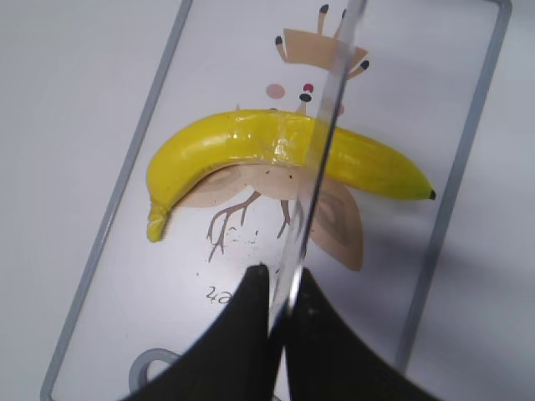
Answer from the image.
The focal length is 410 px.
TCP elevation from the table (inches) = 6.4
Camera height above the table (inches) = 11.1
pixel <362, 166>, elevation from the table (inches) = 1.2
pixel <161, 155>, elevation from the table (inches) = 1.2
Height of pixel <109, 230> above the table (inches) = 0.0
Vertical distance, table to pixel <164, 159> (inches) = 1.2
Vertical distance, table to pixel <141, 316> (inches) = 0.0
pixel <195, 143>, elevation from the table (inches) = 1.3
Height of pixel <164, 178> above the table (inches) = 1.1
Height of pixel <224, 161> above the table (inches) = 1.1
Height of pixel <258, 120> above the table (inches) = 1.2
